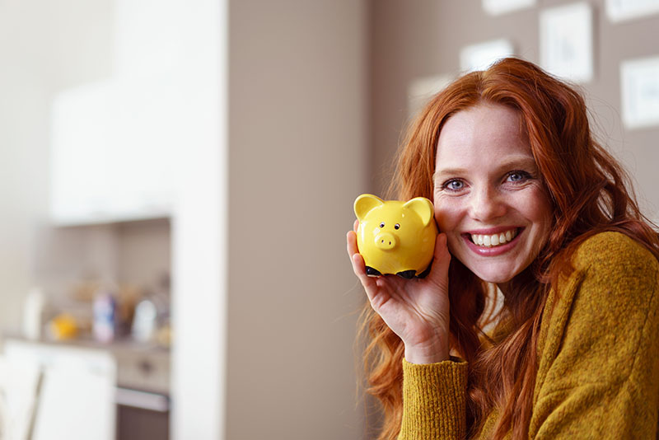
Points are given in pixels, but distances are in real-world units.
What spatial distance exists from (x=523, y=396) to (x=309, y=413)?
205 centimetres

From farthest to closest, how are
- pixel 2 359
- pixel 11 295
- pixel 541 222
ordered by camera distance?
pixel 11 295 > pixel 2 359 > pixel 541 222

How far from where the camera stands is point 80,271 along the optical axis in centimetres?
390

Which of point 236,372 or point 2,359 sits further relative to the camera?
point 236,372

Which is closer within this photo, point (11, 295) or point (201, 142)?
point (201, 142)

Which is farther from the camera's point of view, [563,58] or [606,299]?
[563,58]

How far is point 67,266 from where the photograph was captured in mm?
3850

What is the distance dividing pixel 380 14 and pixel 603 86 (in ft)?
4.17

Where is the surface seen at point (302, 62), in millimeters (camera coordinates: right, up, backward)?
(-129, 763, -2848)

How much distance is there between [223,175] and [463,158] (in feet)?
5.43

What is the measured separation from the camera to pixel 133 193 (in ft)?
10.6

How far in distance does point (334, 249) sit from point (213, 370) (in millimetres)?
851

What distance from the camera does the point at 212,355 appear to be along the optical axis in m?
2.46

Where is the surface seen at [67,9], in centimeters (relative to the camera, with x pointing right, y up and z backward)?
(-172, 138, -387)

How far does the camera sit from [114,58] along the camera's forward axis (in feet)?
13.2

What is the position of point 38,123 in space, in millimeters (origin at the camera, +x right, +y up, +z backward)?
(-1855, 616, -3750)

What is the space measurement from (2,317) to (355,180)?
2.26 metres

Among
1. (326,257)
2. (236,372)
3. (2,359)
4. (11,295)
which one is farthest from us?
(11,295)

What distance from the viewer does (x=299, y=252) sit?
2.75m

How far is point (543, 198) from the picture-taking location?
3.10ft

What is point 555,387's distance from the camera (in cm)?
79

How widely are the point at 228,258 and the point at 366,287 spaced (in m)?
1.47

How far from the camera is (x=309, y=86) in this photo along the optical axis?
2867 mm
